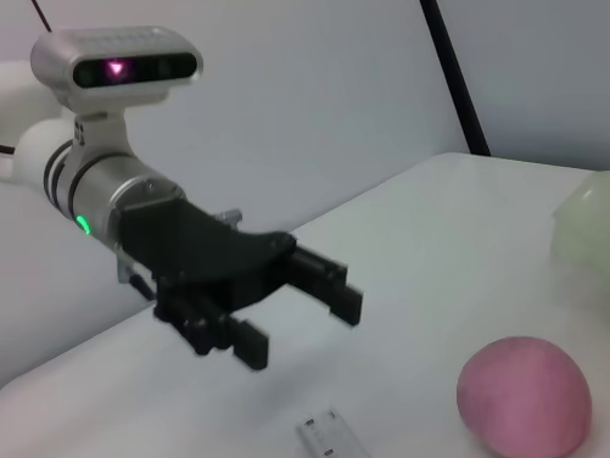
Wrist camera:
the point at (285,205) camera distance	0.89 meters
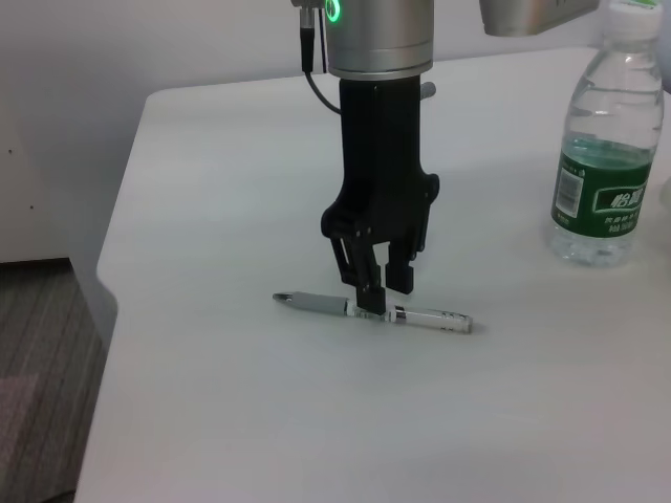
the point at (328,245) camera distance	0.51 meters
